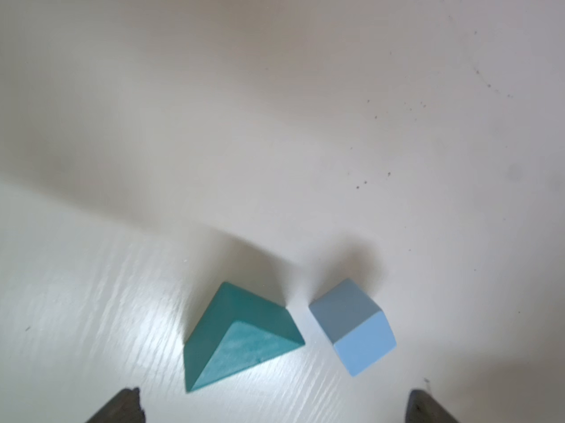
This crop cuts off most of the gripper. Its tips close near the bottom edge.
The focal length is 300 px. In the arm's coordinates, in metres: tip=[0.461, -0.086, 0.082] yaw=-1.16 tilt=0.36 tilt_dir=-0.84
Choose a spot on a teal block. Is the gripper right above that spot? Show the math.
Teal block: at (246, 331)
Where the gripper would land: (245, 333)
Error right in the image ≈ 0.000 m
Error up in the image ≈ 0.001 m
Image right, in the arm's axes = (cos(yaw), sin(yaw)) = (cos(-1.16), sin(-1.16)) = (0.399, -0.917)
Image up, in the arm's axes = (-sin(yaw), cos(yaw)) = (0.917, 0.399)
Move = error right × image right + error up × image up = 0.000 × (0.399, -0.917) + 0.001 × (0.917, 0.399) = (0.001, 0.000) m
New position = tip + move = (0.461, -0.086) + (0.001, 0.000) = (0.462, -0.086) m
Length of the move = √(0.001² + 0.000²) = 0.001 m
Lined up (within 0.02 m)? 0.001 < 0.02, so yes
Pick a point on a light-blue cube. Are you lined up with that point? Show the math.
Light-blue cube: at (350, 316)
Where the gripper would land: (245, 333)
Error right in the image ≈ 0.055 m
Error up in the image ≈ -0.008 m, ignoring height (the point only appears above the landing spot because of the viewpoint)
Image right, in the arm's axes = (cos(yaw), sin(yaw)) = (cos(-1.16), sin(-1.16)) = (0.399, -0.917)
Image up, in the arm's axes = (-sin(yaw), cos(yaw)) = (0.917, 0.399)
Move = error right × image right + error up × image up = 0.055 × (0.399, -0.917) + (-0.008) × (0.917, 0.399) = (0.015, -0.054) m
New position = tip + move = (0.461, -0.086) + (0.015, -0.054) = (0.476, -0.140) m
Length of the move = √(0.015² + (-0.054)²) = 0.056 m
Lined up (within 0.02 m)? 0.056 ≥ 0.02, so no
